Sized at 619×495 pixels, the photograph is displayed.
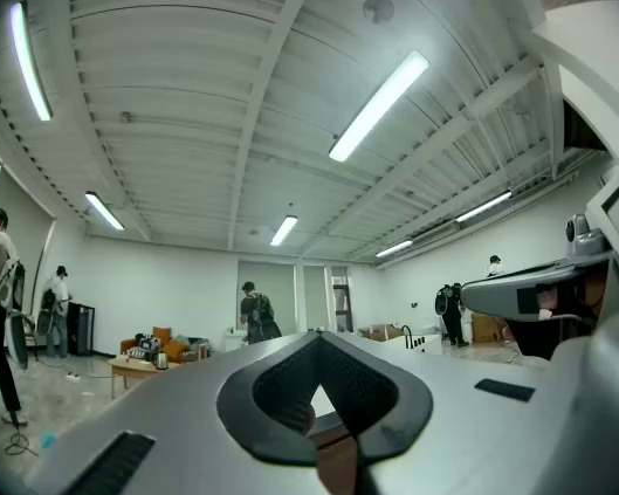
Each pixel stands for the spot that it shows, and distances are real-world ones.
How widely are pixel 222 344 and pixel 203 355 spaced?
2.793 feet

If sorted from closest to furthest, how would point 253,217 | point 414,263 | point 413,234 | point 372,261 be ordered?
point 253,217
point 413,234
point 414,263
point 372,261

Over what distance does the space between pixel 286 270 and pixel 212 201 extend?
278.3 centimetres

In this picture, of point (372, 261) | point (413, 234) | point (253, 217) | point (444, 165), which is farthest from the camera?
point (372, 261)

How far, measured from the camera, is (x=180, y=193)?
2.33 m

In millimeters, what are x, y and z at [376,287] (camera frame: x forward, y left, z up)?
(5935, -2347, -1423)

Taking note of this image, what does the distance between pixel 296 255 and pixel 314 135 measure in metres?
3.52

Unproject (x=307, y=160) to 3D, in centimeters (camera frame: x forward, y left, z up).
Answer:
(201.0, 3.6, 105.1)

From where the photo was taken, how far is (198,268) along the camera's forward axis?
3.74 metres

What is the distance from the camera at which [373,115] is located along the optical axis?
3.859 ft

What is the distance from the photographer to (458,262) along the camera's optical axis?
3.79 metres

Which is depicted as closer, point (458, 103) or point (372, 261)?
point (458, 103)

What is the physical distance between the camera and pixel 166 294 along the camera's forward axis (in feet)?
10.62

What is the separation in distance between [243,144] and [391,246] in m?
4.38

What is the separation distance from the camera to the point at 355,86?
3.822 feet

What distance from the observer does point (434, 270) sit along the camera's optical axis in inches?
171.56

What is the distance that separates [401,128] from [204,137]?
2.13 m

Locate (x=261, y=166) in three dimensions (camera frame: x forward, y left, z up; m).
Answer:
(2.053, 0.604, 1.002)

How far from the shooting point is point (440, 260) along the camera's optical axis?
423.6 cm

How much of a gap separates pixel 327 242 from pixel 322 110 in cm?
334.4

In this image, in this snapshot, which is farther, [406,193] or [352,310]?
[352,310]

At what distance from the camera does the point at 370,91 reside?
120.5cm
